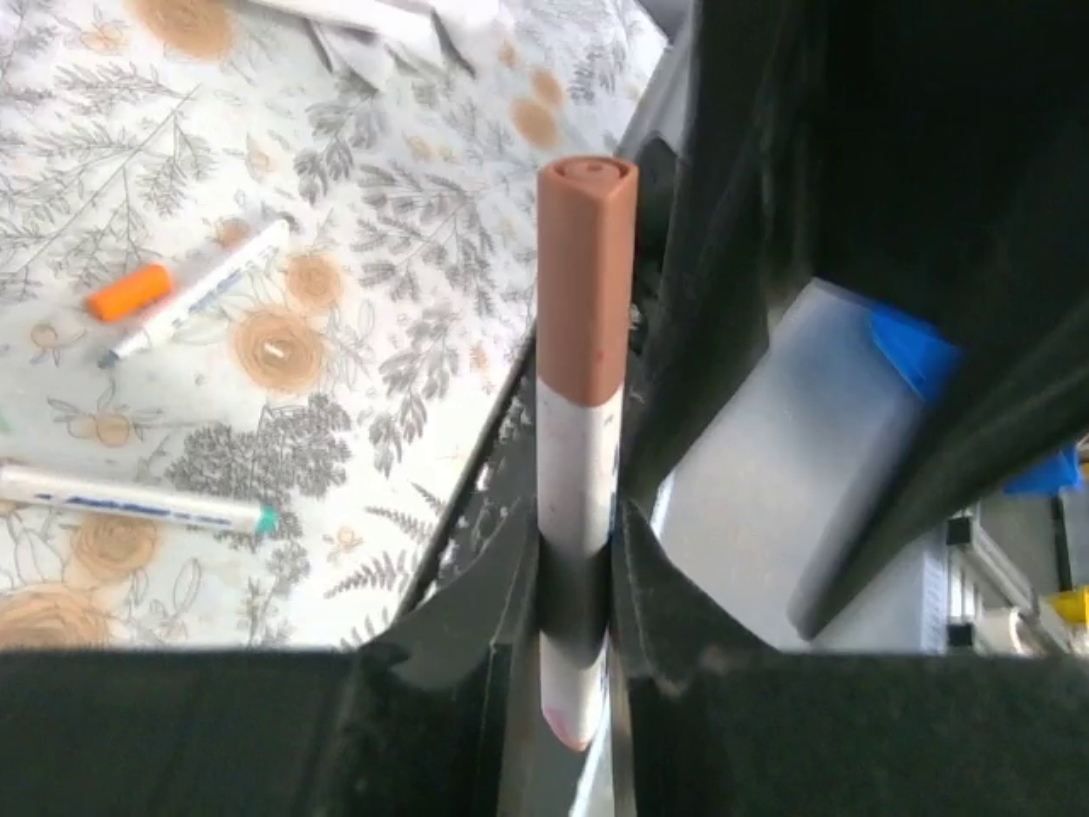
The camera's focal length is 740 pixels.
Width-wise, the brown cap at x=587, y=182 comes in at 1.1 cm.
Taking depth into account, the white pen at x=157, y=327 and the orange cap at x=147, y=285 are 1.9 cm apart.
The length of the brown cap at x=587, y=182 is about 3.2 cm.
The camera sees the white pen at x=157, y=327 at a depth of 29.2 cm.
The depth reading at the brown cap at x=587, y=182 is 8.1 cm.
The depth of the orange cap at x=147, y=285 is 29.5 cm.
